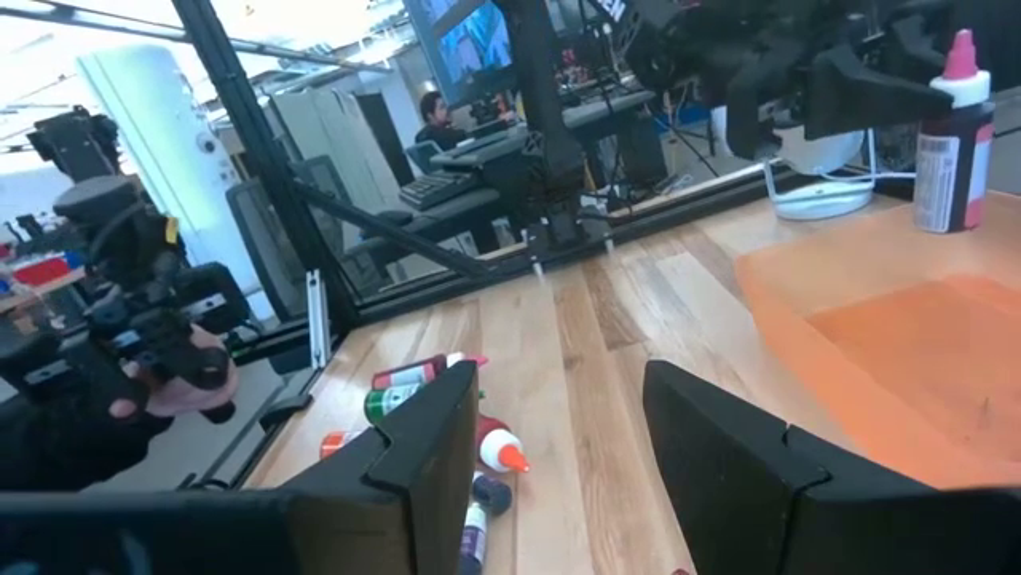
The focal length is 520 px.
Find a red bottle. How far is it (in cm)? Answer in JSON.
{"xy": [498, 444], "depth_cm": 36.4}
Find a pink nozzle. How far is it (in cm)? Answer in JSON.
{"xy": [962, 66], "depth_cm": 30.2}
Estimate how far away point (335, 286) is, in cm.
77.6
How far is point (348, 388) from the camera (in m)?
0.605
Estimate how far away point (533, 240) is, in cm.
77.7
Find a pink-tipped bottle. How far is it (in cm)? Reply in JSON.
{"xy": [954, 136], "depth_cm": 30.9}
